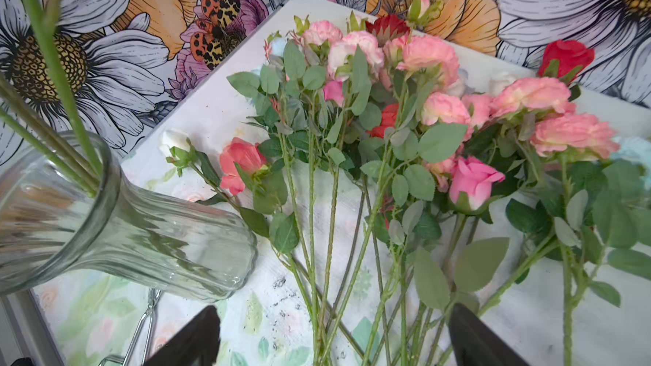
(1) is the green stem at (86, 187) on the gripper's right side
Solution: No
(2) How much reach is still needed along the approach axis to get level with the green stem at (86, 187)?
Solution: About 6.9 centimetres, forward only.
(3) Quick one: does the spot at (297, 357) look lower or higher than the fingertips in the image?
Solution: The spot at (297, 357) is lower in the image.
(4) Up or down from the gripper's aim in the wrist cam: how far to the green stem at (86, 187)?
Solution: Should be 1.4 centimetres up.
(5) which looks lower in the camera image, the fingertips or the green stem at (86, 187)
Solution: The fingertips are lower in the camera image.
